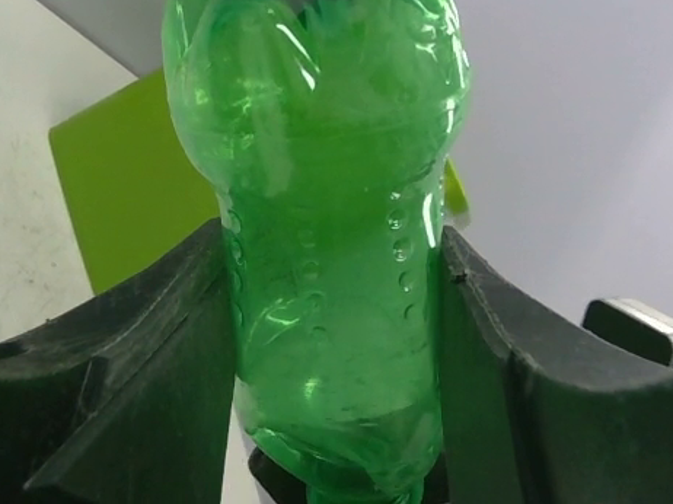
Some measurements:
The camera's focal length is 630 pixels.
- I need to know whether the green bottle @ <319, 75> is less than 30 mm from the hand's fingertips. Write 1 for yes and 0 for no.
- 0
